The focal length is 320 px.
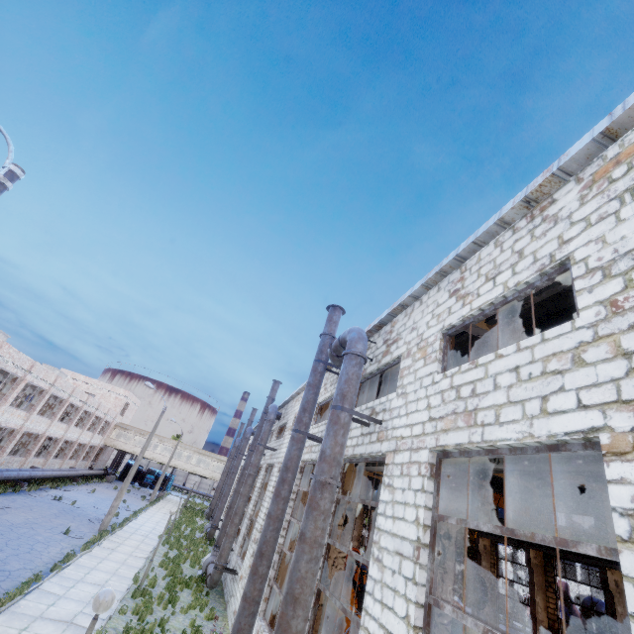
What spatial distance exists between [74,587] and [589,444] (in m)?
19.0

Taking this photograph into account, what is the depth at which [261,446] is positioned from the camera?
19500 mm

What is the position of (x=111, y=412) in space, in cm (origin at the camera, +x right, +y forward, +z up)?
(-2981, 4597, -1386)

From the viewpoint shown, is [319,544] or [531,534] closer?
[531,534]

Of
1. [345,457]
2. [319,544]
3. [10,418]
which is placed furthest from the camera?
[10,418]

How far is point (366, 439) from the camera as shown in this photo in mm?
8438

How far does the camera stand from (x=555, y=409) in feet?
12.6

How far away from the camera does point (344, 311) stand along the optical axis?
14.1m

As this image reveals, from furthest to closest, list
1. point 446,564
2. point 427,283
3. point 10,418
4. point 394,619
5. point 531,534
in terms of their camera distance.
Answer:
point 10,418, point 427,283, point 446,564, point 394,619, point 531,534

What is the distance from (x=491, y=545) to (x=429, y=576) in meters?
25.9

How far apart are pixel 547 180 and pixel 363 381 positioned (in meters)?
7.31

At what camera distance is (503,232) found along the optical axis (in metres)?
6.25

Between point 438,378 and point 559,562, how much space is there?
5348 cm

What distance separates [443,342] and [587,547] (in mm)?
4166

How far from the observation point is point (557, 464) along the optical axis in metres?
4.39

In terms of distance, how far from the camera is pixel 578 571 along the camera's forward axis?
38156mm

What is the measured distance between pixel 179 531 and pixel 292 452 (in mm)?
26501

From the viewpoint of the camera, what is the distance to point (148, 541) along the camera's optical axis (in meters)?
23.3

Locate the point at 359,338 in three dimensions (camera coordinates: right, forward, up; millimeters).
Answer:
(1185, 8922, -599)

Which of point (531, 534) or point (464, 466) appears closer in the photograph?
point (531, 534)

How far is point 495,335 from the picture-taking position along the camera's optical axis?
8.39 meters

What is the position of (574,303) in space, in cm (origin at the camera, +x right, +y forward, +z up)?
(618, 762, 32)

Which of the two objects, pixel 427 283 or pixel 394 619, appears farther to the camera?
pixel 427 283
